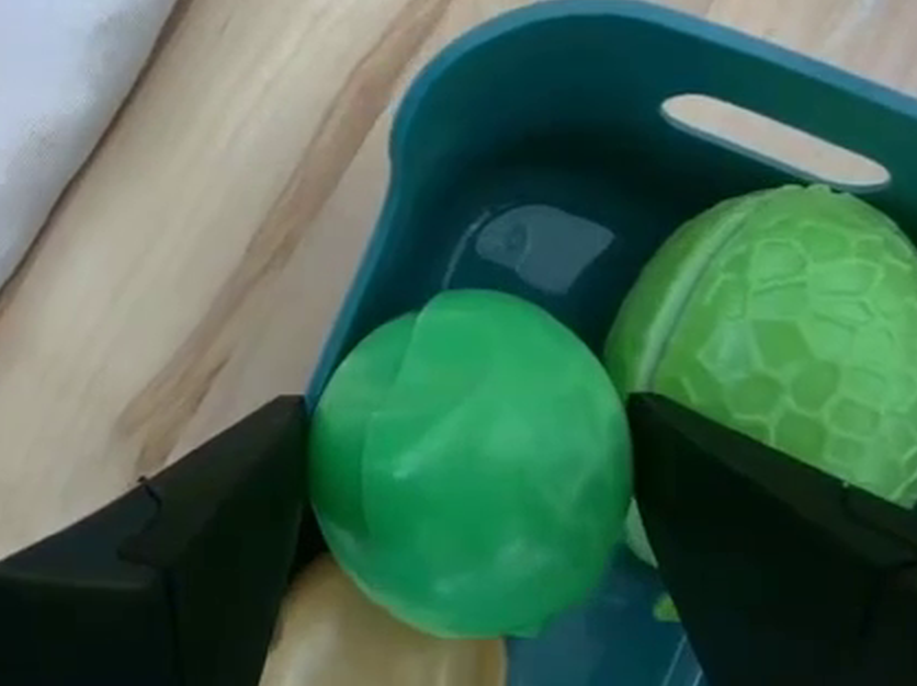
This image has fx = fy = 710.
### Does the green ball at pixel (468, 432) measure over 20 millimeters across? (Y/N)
Y.

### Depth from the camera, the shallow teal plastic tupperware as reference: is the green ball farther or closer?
closer

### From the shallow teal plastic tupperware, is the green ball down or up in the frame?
down

